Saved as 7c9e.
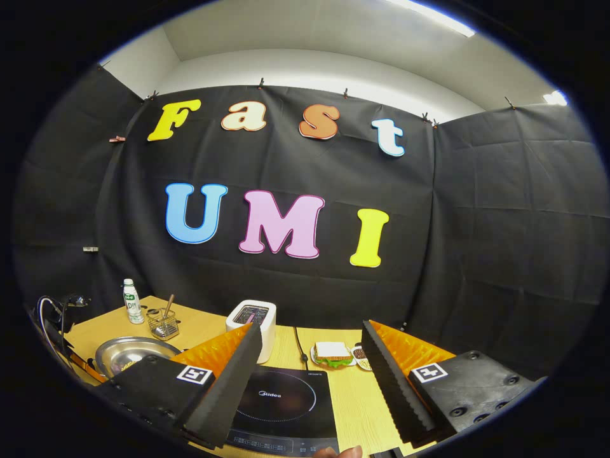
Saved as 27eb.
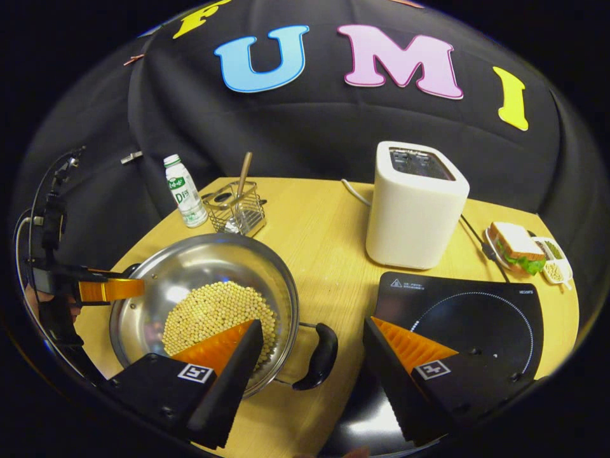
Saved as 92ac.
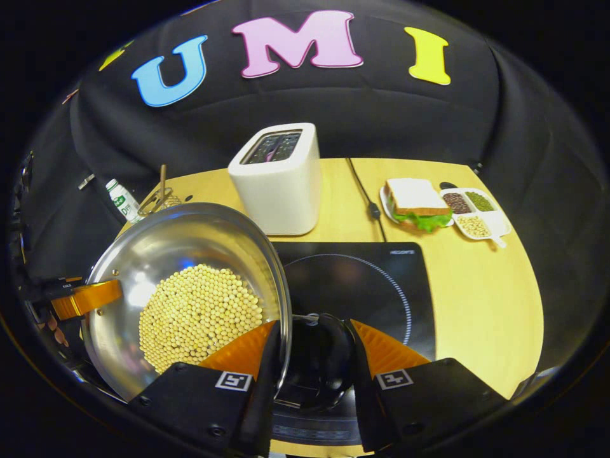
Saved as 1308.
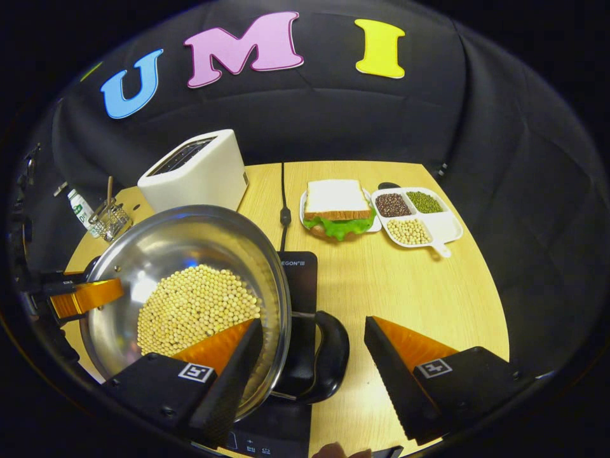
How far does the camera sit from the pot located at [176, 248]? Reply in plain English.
232 mm or so.
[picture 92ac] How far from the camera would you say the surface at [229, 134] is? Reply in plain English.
Roughly 619 mm.
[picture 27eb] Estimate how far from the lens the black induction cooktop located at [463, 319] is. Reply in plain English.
About 158 mm.
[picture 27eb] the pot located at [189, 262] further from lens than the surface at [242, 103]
Nope.
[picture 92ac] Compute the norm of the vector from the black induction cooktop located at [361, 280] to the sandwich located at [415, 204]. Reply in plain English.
Around 191 mm, point to point.
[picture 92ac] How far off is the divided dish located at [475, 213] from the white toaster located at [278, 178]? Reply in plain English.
roughly 400 mm
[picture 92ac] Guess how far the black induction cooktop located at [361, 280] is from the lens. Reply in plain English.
Roughly 246 mm.
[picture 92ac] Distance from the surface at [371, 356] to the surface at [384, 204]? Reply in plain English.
About 364 mm apart.
